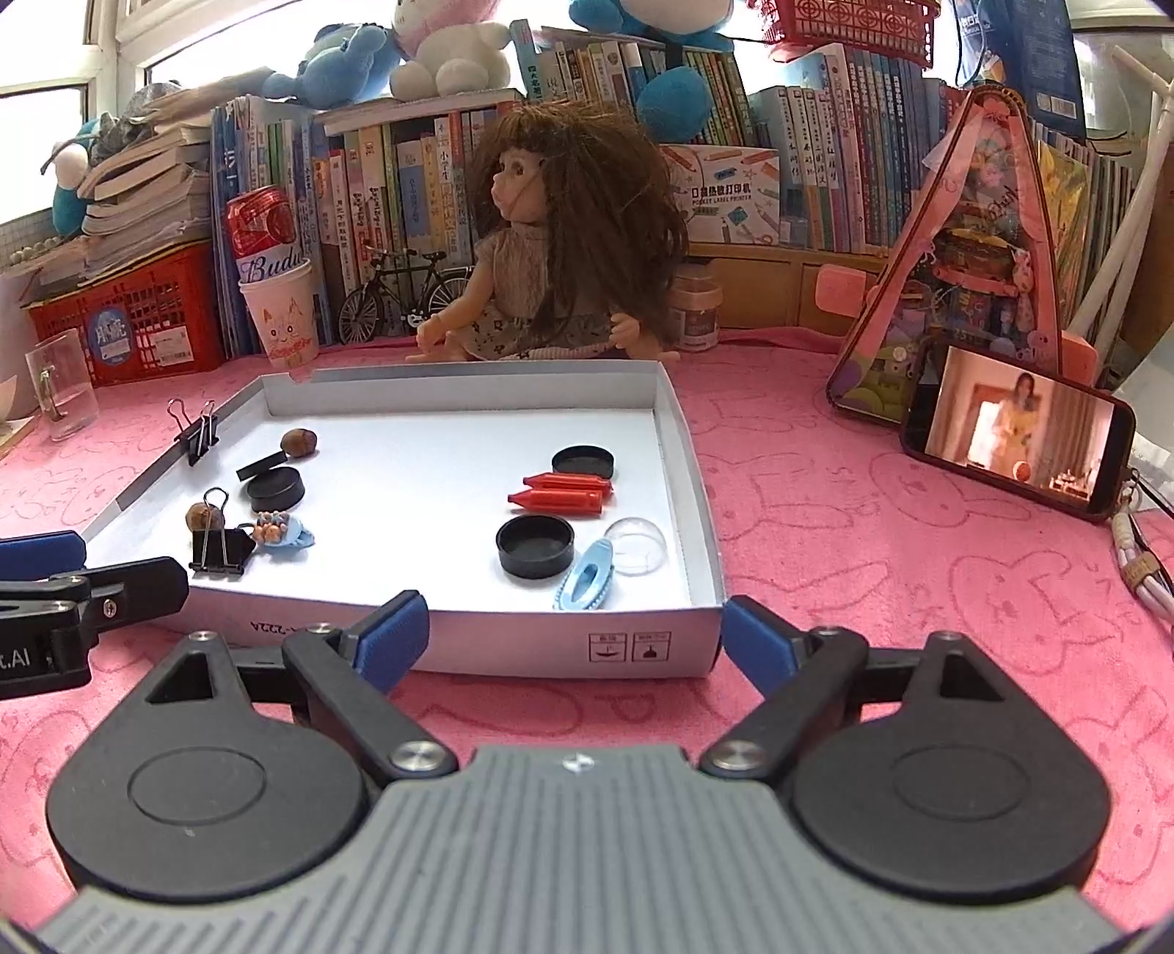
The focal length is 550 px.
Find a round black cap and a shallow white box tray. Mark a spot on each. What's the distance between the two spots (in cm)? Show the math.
Round black cap: at (536, 544), depth ≈ 23.7 cm
Shallow white box tray: at (417, 461), depth ≈ 31.0 cm
Gap in the image plane ≈ 8.4 cm
Depth gap = 31.0 - 23.7 = 7.3 cm
Distance = √(gap in the image plane² + depth gap²) = √(8.4² + 7.3²) = 11.1 cm
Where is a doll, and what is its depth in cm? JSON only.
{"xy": [580, 223], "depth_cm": 37.1}
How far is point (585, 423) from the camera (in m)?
0.345
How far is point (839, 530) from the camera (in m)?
0.248
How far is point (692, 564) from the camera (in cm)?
21.7
